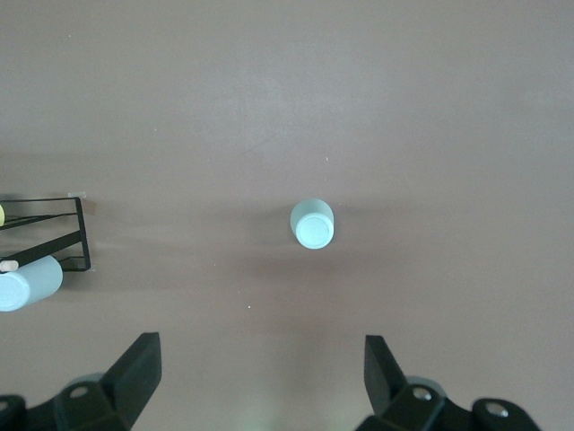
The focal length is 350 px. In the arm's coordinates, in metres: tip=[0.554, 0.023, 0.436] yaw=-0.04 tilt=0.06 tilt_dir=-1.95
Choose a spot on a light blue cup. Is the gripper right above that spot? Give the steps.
Light blue cup: pixel (311, 215)
Going straight down, the gripper lands at: (285, 208)
Gap right in the image ≈ 0.041 m
Gap up in the image ≈ 0.003 m
Image right, in the arm's axes = (cos(yaw), sin(yaw)) = (cos(-0.04), sin(-0.04)) = (0.999, -0.040)
Image up, in the arm's axes = (-sin(yaw), cos(yaw)) = (0.040, 0.999)
Move = gap right × image right + gap up × image up = 0.041 × (0.999, -0.040) + 0.003 × (0.040, 0.999) = (0.041, 0.001) m
New position = tip + move = (0.554, 0.023) + (0.041, 0.001) = (0.595, 0.024) m
Length of the move = √(0.041² + 0.001²) = 0.041 m
Lined up (within 0.02 m)? 0.041 ≥ 0.02, so no
